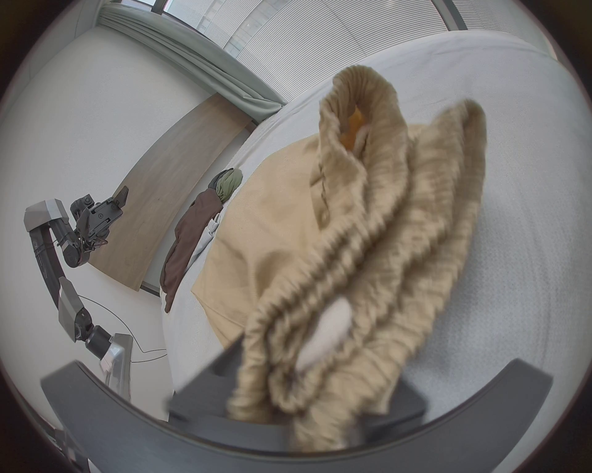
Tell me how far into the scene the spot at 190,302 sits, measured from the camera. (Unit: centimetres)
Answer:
roughly 25.6 cm
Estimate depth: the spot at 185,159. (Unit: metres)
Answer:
roughly 0.825 m
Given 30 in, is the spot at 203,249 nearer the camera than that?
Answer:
yes
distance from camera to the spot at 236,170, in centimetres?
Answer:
roughly 48.4 cm
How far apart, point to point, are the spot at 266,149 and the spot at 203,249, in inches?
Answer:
roughly 13.0 in
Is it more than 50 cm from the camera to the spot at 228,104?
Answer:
yes
